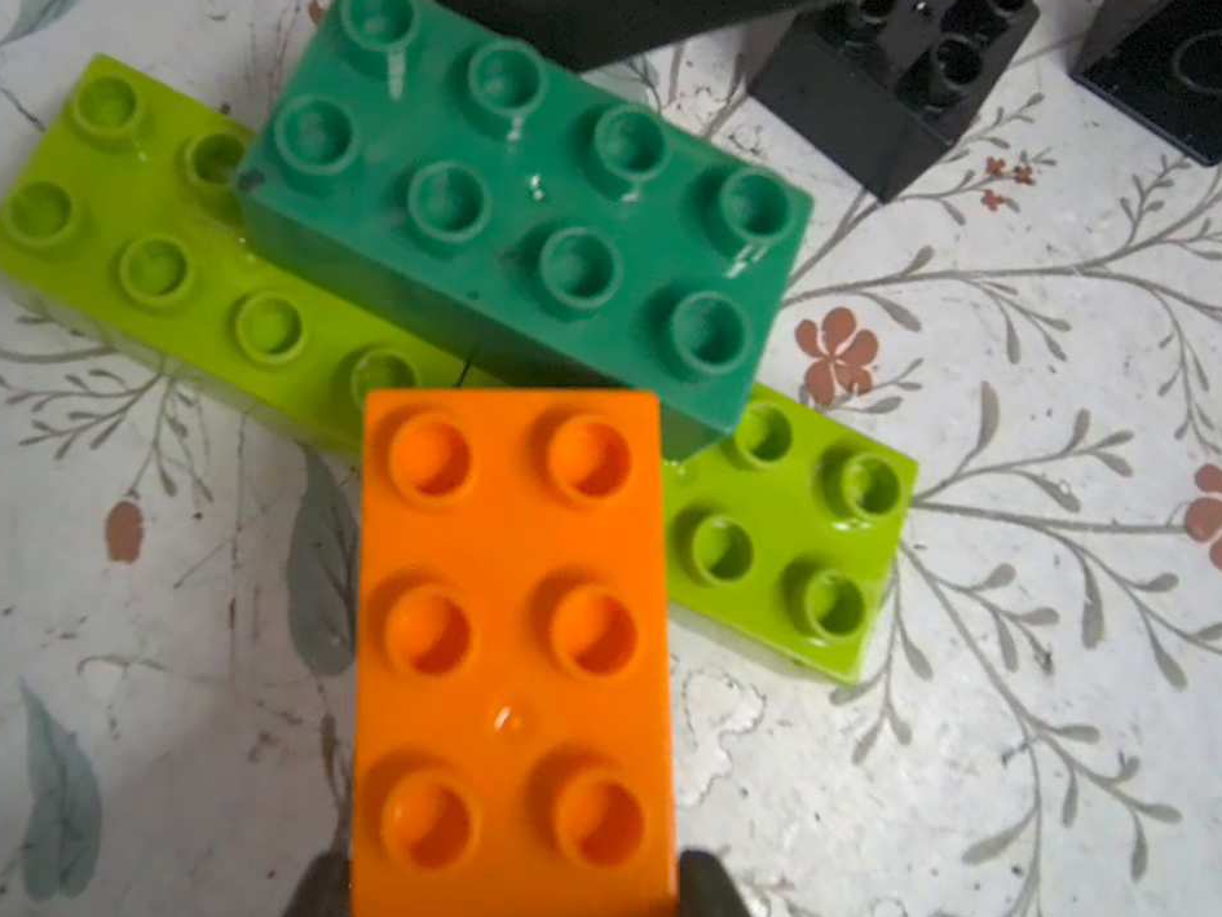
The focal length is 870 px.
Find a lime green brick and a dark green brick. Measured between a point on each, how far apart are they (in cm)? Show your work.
Lime green brick: pixel (802, 524), depth ≈ 11.3 cm
Dark green brick: pixel (526, 230), depth ≈ 9.5 cm
Offset in the image plane ≈ 4.8 cm
Depth offset = 11.3 - 9.5 = 1.8 cm
Total distance = √(offset in the image plane² + depth offset²) = √(4.8² + 1.8²) = 5.1 cm
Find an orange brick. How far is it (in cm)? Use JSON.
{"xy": [512, 658], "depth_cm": 8.1}
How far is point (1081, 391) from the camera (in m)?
0.144
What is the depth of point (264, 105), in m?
0.135
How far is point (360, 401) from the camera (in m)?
0.104
